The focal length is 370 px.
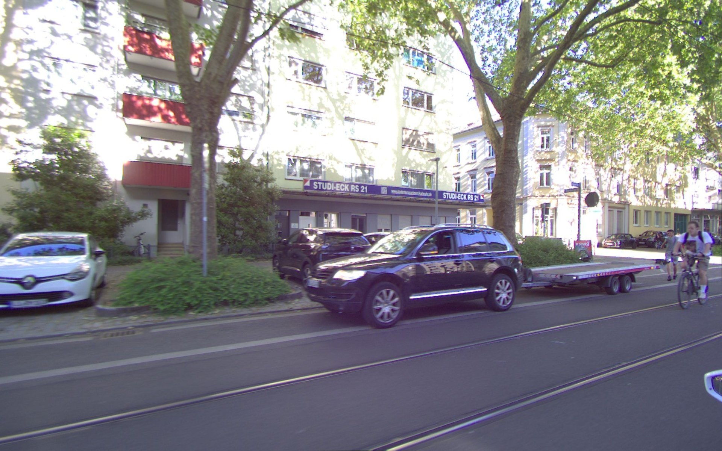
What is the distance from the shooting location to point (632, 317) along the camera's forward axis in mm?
6600

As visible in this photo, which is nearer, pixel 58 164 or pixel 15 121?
pixel 58 164

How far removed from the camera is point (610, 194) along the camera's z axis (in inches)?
1564

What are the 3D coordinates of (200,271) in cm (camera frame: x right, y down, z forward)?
(-346, 89, 788)

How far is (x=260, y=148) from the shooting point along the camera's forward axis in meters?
20.4

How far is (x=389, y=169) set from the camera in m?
25.0

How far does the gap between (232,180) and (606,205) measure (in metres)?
38.9

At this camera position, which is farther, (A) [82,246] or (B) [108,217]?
(B) [108,217]

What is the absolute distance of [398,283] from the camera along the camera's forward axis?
6284mm

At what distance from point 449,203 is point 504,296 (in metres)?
19.7

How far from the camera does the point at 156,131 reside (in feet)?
58.6

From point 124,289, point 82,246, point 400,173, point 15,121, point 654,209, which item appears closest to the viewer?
point 124,289

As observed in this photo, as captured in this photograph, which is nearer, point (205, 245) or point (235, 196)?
point (205, 245)

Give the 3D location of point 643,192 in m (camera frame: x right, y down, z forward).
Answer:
(33.35, -4.13, 44.07)

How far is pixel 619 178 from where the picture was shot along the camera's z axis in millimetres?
40829

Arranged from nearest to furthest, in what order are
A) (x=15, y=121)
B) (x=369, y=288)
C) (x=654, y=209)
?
(x=369, y=288)
(x=15, y=121)
(x=654, y=209)

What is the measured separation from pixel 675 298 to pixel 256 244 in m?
15.1

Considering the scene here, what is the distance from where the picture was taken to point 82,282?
7.18 m

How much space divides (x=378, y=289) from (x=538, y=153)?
114ft

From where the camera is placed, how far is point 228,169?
56.6 feet

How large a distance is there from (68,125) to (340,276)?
16.8 m

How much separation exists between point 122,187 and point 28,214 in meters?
4.39

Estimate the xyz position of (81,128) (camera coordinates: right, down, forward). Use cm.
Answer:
(-1115, -380, 1465)
